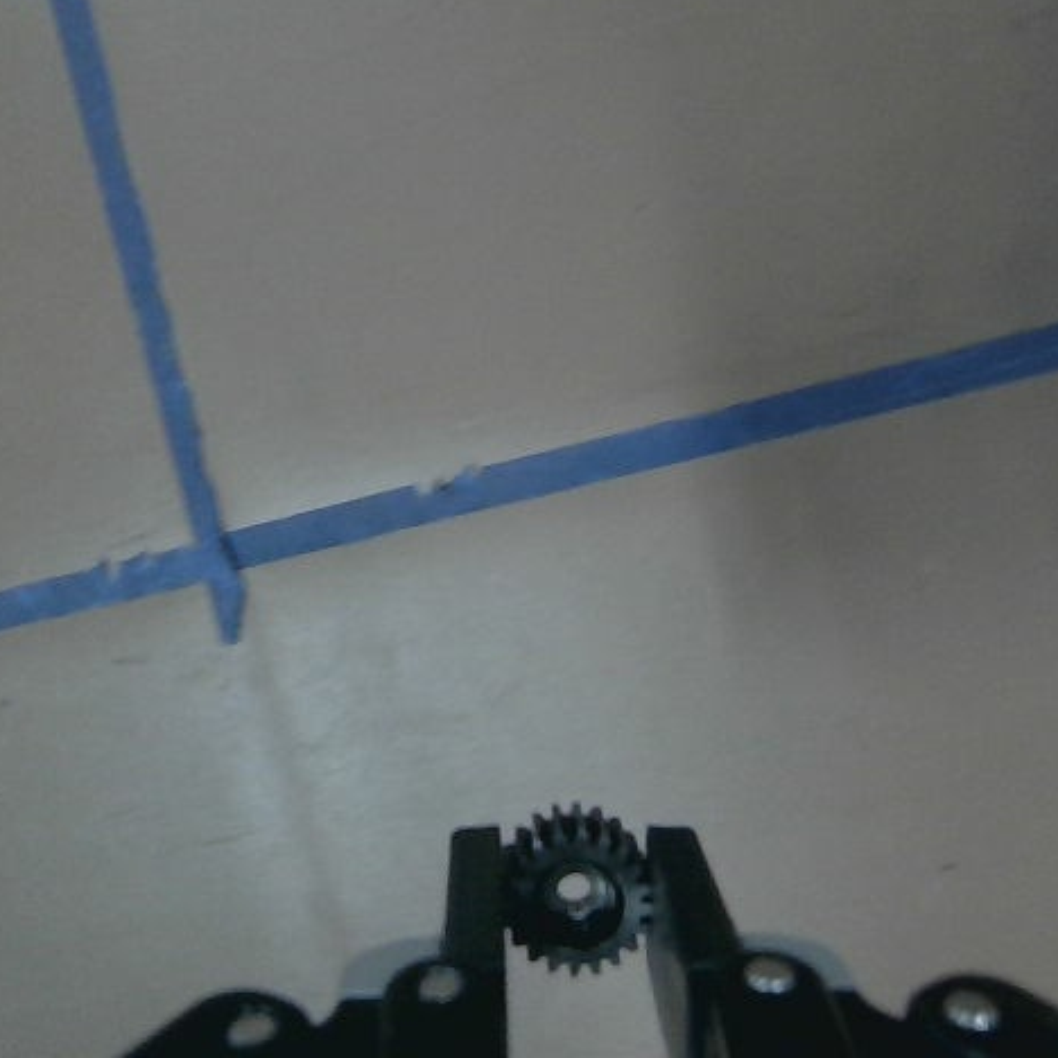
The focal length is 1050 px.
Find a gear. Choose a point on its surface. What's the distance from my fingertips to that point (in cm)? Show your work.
Where the fingertips would meet: at (574, 901), depth: about 16.0 cm
Gear: at (577, 894), depth: about 15.7 cm
Ahead = object depth - fingertip depth = 15.7 - 16.0 = -0.3 cm
Right of the fingertips: about 0.0 cm
Down from the fingertips: about -0.2 cm
Total distance = sqrt(ahead^2 + right^2 + down^2) = sqrt((-0.3)^2 + 0.0^2 + (-0.2)^2) = 0.4 cm
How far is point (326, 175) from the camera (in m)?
0.251
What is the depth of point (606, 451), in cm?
24.6
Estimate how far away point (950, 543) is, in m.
0.234
